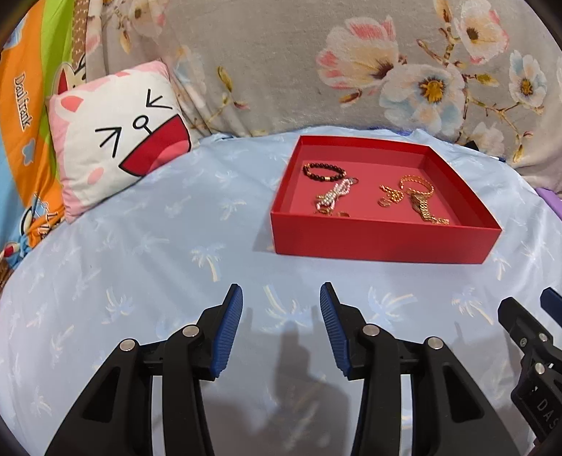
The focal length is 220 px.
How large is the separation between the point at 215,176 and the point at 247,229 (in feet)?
0.522

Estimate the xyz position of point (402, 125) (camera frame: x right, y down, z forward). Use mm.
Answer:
(288, -244, 430)

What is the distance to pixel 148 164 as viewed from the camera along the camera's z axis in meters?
0.400

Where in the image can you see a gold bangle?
[418, 185]

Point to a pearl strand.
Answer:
[333,198]

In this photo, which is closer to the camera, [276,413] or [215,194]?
[276,413]

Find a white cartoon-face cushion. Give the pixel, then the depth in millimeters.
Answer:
[117,136], 334 millimeters

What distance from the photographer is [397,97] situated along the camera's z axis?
386mm

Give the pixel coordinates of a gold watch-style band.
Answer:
[427,210]

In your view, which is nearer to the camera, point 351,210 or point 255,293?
point 255,293

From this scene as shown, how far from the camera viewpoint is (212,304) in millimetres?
171

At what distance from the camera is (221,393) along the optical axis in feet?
0.369

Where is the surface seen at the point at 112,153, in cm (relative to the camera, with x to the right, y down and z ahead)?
(-33.6, -15.1, 33.4)

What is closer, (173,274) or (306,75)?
(173,274)

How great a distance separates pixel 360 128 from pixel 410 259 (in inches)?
15.57

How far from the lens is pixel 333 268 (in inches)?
7.68

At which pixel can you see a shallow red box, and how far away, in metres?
(381, 241), 0.180 metres

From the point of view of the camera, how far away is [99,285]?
7.26 inches

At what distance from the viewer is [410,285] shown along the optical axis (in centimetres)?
17.0

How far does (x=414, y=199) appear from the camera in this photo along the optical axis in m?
0.263

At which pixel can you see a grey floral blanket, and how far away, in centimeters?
(316, 67), 38.2 centimeters

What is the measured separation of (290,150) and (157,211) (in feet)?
0.880

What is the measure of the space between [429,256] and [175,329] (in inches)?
9.29
